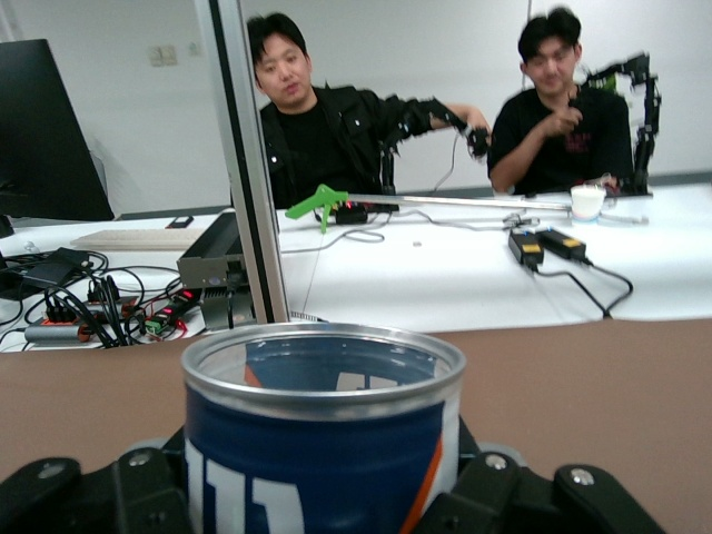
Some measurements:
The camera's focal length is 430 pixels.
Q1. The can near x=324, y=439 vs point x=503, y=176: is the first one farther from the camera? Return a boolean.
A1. false

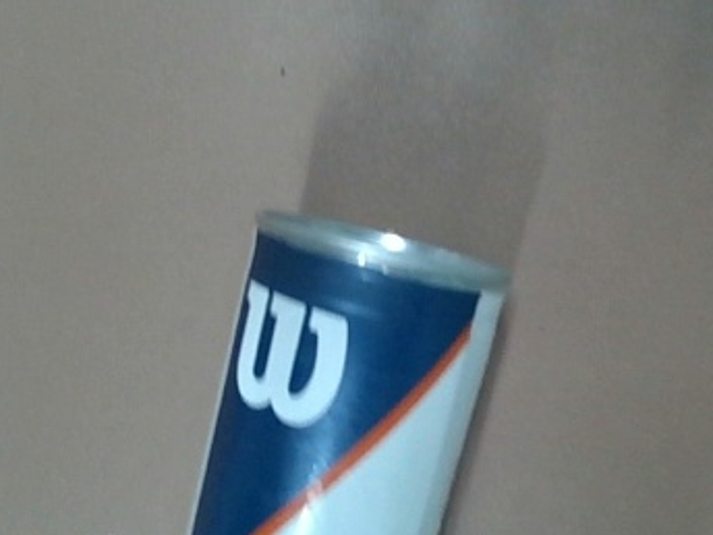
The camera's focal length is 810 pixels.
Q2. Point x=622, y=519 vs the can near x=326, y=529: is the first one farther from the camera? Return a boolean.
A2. true

